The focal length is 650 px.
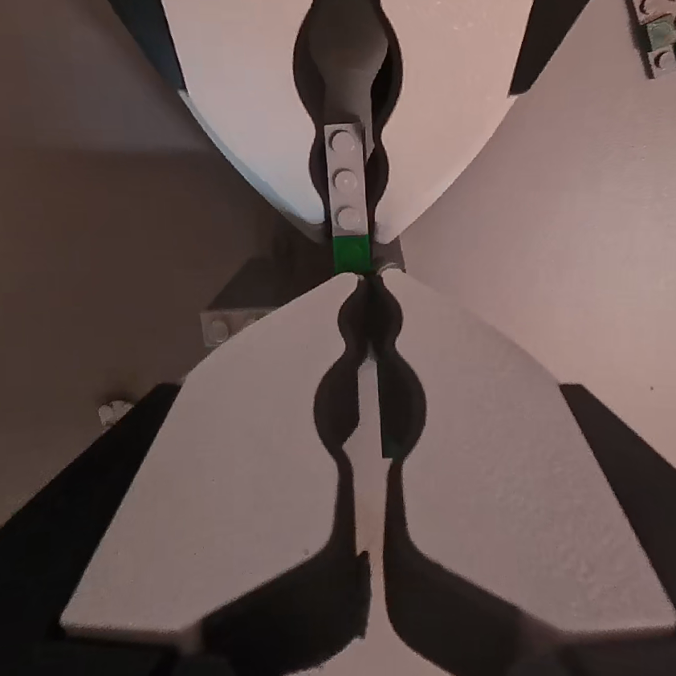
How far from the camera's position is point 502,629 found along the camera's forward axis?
0.214 ft

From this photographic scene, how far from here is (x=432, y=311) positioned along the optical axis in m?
0.111

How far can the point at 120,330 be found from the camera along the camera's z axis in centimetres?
22.4

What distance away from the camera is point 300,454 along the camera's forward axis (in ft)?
0.277

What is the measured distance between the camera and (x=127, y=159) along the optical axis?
20.5 cm

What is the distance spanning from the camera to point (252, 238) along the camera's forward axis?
0.211 metres

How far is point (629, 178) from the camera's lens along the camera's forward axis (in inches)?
7.80

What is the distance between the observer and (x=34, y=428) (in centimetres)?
23.8

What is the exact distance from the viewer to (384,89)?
0.417 feet

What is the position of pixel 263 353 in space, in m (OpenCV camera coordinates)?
(-0.011, 0.002, 0.103)
